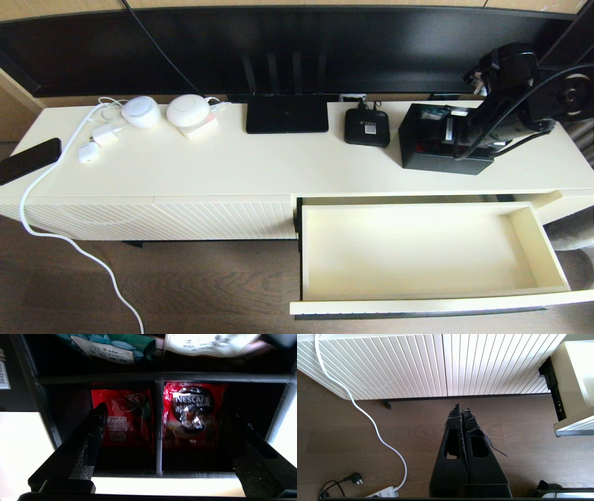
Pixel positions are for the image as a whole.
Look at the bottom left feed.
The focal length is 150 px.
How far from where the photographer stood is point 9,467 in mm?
185

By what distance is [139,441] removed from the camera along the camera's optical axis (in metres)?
0.163

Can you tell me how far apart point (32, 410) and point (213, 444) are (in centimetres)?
19.9

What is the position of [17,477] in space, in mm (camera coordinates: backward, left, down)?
(-189, 168, 77)

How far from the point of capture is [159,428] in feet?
0.347

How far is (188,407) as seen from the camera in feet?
0.500

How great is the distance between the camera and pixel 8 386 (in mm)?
141

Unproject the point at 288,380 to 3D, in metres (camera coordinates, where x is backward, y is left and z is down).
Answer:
(-0.090, -0.084, -0.023)

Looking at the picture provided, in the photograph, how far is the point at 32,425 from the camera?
0.172 m

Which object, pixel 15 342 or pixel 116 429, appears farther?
pixel 116 429

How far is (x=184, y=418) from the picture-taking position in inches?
6.11

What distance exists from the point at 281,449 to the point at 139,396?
0.174m

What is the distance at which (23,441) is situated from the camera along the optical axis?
17.7cm

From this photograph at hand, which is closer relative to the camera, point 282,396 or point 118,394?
point 282,396

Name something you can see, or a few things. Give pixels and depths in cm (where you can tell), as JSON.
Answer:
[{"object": "white-teal packet", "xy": [109, 347]}, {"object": "divider", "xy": [159, 431], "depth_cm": 10.7}]

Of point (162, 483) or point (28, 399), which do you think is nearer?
point (28, 399)

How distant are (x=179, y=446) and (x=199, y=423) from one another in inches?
1.29

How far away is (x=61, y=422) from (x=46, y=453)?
0.323ft
